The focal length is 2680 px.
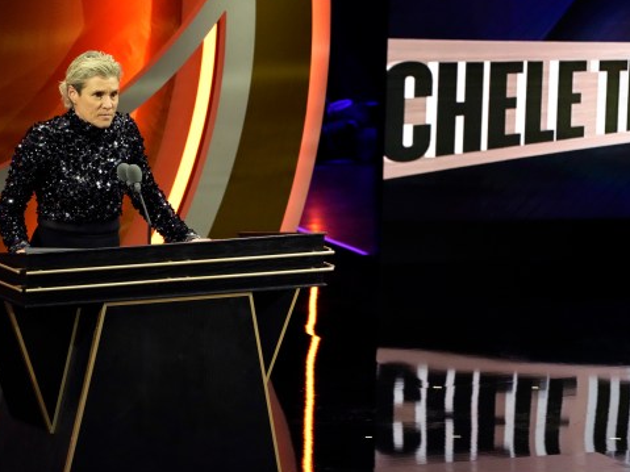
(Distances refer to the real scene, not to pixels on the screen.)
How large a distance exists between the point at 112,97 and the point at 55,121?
0.22 metres

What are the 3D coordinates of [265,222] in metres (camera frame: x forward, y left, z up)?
(13.17, 0.25, 0.06)

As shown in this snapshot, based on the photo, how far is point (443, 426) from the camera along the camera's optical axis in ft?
34.5

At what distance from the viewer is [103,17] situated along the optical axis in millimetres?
12816

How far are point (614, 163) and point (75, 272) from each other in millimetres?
12368

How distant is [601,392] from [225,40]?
8.27 ft

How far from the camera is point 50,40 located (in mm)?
12637

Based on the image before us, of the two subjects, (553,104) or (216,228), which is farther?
(553,104)

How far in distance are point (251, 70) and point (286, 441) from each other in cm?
337

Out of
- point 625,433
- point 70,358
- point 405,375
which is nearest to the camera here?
point 70,358

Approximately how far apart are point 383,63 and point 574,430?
706 centimetres

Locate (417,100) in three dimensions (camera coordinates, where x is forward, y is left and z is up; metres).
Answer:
(17.36, -0.66, 0.88)

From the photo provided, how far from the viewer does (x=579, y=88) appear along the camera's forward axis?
1821 cm

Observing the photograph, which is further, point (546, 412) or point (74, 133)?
point (546, 412)

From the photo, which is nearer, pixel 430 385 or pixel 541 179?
pixel 430 385

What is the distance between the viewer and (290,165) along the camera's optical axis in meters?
13.2

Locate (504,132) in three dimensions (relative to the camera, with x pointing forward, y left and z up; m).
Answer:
(17.93, -1.27, 0.69)

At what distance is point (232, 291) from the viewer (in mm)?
6931

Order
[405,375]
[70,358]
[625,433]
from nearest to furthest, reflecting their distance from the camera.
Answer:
[70,358], [625,433], [405,375]

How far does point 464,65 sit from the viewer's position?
17.6 meters

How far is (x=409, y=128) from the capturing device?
1739 cm

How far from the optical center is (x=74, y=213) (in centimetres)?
738

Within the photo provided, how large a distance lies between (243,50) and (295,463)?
12.7ft
